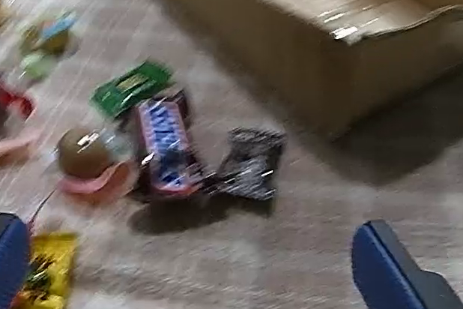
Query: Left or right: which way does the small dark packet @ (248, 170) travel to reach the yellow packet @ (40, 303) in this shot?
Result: left
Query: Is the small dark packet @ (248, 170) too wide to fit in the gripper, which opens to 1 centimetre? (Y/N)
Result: Y
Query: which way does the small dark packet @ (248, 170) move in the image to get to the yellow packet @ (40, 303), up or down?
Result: down
